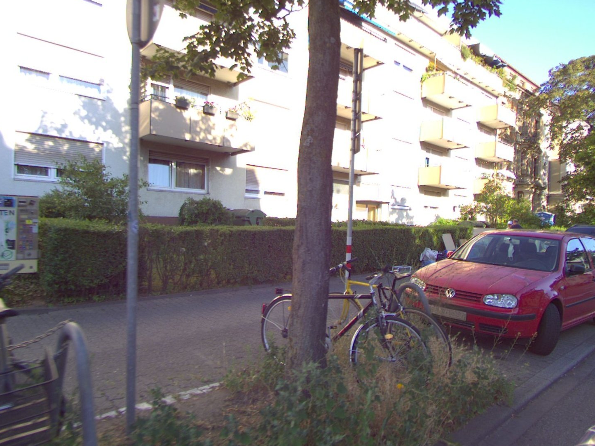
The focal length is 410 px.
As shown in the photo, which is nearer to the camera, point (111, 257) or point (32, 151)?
point (111, 257)

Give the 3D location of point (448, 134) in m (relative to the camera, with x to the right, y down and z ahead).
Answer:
(9.18, -5.25, 25.75)

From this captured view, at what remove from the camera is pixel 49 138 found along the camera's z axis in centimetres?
1191

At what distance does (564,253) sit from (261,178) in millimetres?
13311

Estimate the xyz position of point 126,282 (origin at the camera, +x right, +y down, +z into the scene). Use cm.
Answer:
(-274, 91, 638)

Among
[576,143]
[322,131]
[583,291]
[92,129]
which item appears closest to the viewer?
[322,131]

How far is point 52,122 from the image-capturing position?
1189 cm

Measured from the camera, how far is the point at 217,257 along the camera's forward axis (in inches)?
288

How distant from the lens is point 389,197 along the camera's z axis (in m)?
22.6

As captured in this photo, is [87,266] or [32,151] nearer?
[87,266]

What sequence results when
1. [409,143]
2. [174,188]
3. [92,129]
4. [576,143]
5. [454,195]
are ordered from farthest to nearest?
[576,143], [454,195], [409,143], [174,188], [92,129]

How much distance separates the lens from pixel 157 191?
1422 centimetres

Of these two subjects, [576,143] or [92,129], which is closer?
[92,129]

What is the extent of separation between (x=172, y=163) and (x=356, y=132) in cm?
1095

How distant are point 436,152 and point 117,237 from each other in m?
25.7

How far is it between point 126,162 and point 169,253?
7876mm

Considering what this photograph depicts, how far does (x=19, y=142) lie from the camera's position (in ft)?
37.3

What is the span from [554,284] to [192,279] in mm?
5672

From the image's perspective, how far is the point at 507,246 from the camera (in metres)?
6.30

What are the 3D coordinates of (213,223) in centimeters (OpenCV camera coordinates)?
(-165, 1, 794)

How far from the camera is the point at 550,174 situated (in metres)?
44.9

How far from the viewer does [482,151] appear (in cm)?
3212

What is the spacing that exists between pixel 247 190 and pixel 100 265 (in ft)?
38.4
